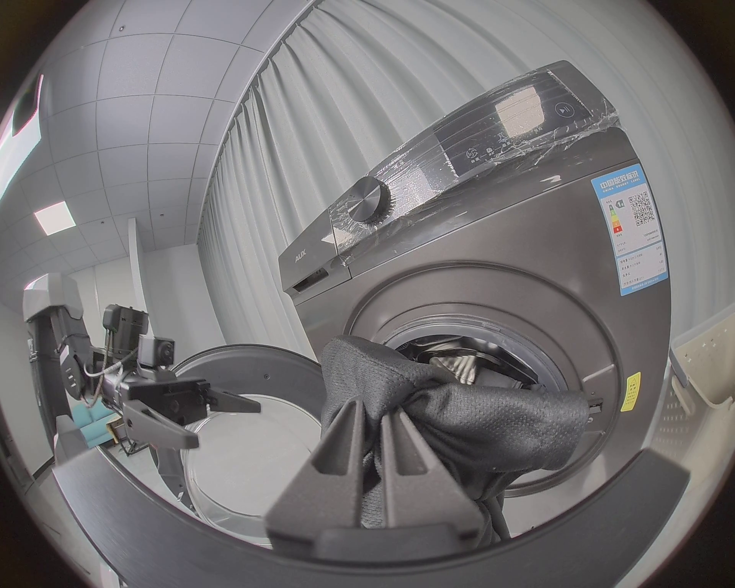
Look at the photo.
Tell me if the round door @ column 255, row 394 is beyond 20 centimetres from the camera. Yes.
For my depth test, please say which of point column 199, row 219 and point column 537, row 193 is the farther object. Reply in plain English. Farther: point column 199, row 219
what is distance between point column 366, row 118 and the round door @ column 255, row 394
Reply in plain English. It's about 105 centimetres.
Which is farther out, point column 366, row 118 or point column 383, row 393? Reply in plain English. Probably point column 366, row 118.
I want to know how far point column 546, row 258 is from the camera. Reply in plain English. It's 15 centimetres away.
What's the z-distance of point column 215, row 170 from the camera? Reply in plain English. Approximately 203 centimetres.
